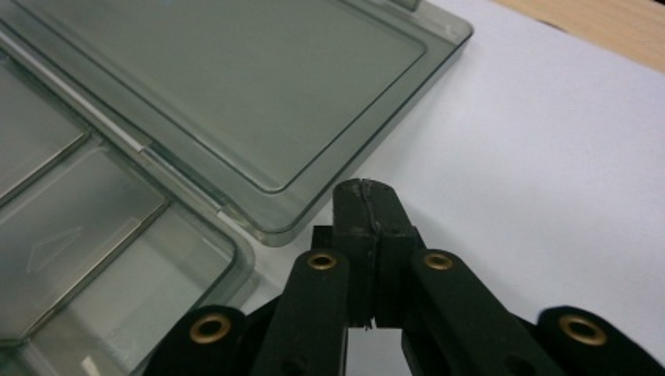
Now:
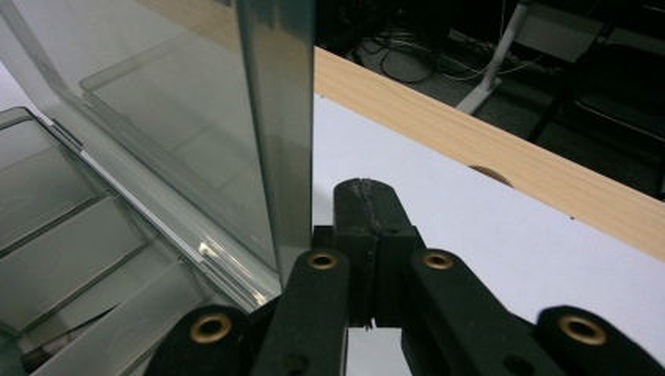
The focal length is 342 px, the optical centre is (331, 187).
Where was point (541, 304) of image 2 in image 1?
[612, 194]
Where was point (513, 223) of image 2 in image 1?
[580, 89]
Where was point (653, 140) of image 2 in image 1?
out of view
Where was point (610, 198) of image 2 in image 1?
out of view
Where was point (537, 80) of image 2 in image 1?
out of view
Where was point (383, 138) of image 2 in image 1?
out of view
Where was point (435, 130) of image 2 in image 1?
out of view
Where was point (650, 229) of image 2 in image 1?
out of view
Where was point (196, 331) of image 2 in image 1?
on the gripper
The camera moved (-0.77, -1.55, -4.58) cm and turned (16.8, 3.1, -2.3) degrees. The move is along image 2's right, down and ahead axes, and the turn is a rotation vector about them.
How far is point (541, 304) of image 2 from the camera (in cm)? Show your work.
Same point in image 1: (612, 194)
Lens distortion: small
With the camera's turn undone = (612, 194) rotated by (-16.8, -3.1, 2.3) degrees = (594, 307)
Disparity in x = 594 − 541 = 53 px
Pixels from centre = 594 − 331 = 263 px
Depth = (focal length × move right − pixels from centre × move ahead) ÷ disparity = (342 × (-0.77) − 263 × (-4.58)) ÷ 53 = (-263.34 − (-1204.54)) ÷ 53 = 941.2 ÷ 53 = 17.8 cm
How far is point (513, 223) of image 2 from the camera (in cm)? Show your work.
Same point in image 1: (580, 89)
Lens distortion: small
With the camera's turn undone = (580, 89) rotated by (-16.8, -3.1, 2.3) degrees = (546, 202)
Disparity in x = 546 − 513 = 33 px
Pixels from centre = 546 − 331 = 215 px
Depth = (focal length × move right − pixels from centre × move ahead) ÷ disparity = (342 × (-0.77) − 215 × (-4.58)) ÷ 33 = (-263.34 − (-984.7)) ÷ 33 = 721.36 ÷ 33 = 21.9 cm
